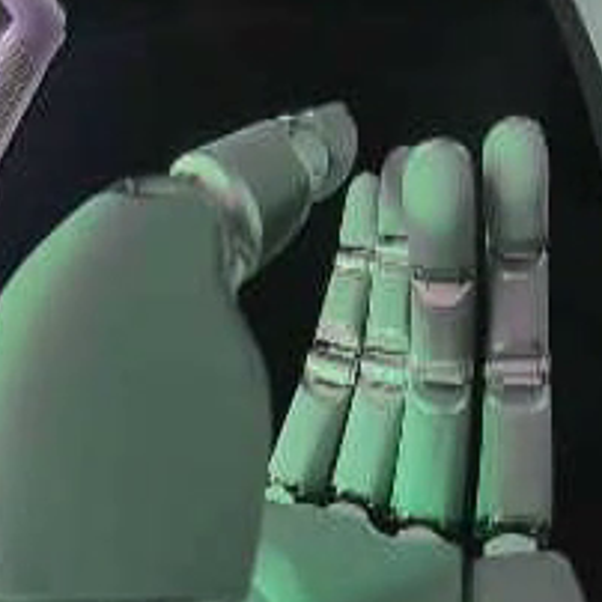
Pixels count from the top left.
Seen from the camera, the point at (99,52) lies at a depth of 126.8 centimeters.
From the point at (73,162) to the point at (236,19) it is 62.9 centimeters.
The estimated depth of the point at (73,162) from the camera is 110.2 centimeters.
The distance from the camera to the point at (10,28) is 120.5 centimeters.
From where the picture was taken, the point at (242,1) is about 105.2 centimeters away.
